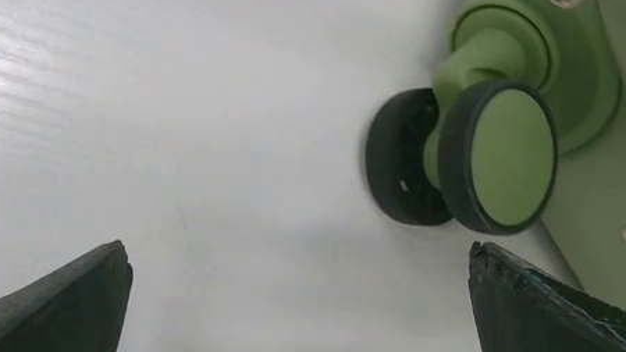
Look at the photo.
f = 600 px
Is the direct distance between the caster wheel @ (406, 195) and the gripper's fingertips at most 21 cm? -> Yep.
Considering only the image's vertical axis, to reach the caster wheel @ (406, 195), which way does the twin wheel @ (495, 132) need to move? -> down
which way from the jaws is the twin wheel @ (495, 132) in the image, right or left? -> right
With a forward move of 4.4 cm, do the fingertips end up beyond where they'd be level with the twin wheel @ (495, 132)? -> Nope.
